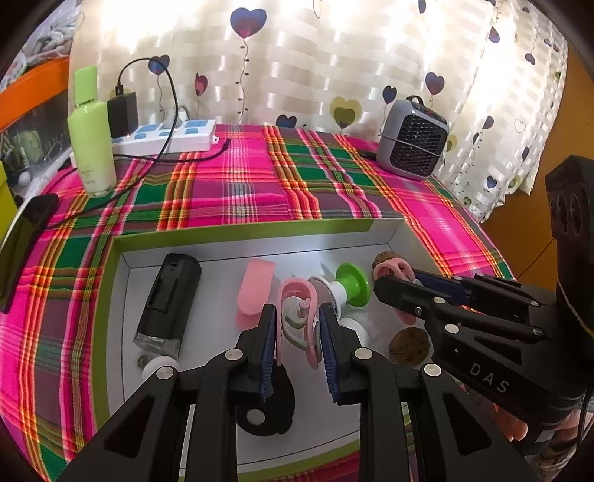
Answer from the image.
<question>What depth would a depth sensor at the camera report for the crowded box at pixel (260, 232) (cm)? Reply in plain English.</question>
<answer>Maybe 15.8 cm.</answer>
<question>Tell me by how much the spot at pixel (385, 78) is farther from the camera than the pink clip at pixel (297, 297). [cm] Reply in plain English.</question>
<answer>The spot at pixel (385, 78) sits 23.7 cm further back.</answer>
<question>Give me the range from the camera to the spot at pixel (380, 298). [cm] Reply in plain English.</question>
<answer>Around 14.2 cm.</answer>
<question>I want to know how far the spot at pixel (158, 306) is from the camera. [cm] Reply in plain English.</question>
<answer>Estimated at 11.1 cm.</answer>
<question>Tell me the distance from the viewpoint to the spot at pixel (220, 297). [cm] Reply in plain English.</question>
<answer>I'd say 14.8 cm.</answer>
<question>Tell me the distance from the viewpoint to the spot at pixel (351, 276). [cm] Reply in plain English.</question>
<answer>Close to 15.0 cm.</answer>
